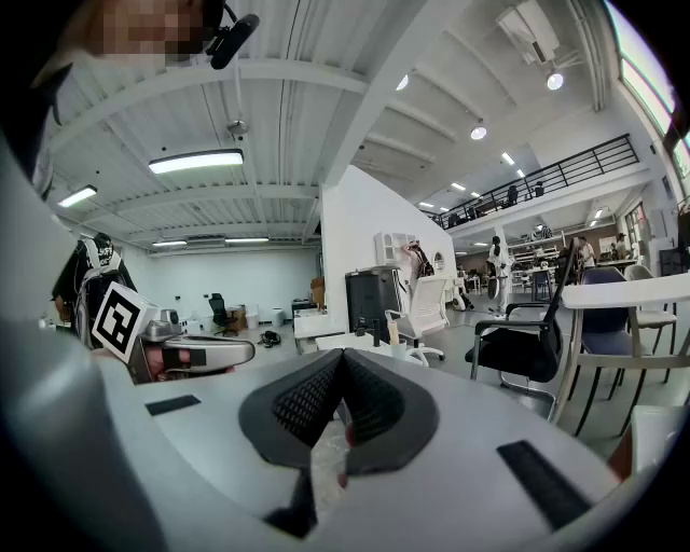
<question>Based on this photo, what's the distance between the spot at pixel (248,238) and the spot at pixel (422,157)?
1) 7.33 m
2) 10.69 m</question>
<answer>1) 7.33 m</answer>
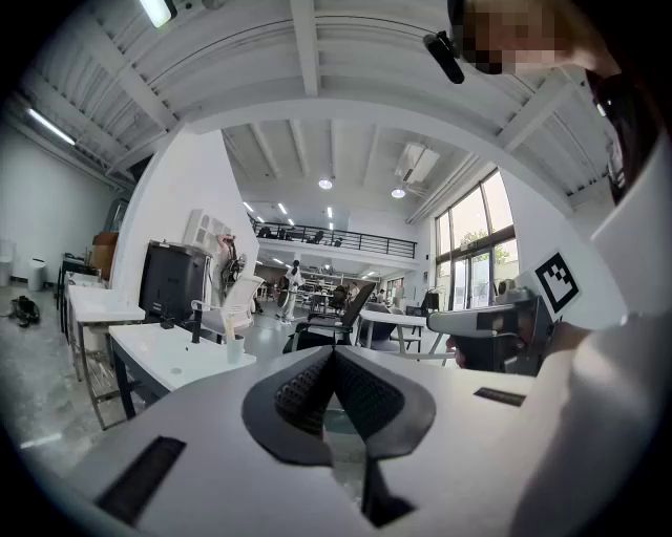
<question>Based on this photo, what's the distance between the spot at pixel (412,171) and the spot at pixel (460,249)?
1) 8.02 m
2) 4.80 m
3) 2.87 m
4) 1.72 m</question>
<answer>3) 2.87 m</answer>
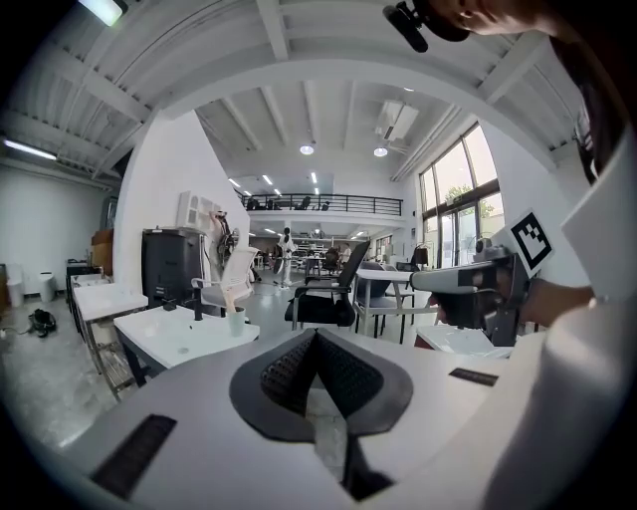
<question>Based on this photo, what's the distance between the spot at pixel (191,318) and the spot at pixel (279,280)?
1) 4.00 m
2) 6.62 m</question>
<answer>1) 4.00 m</answer>
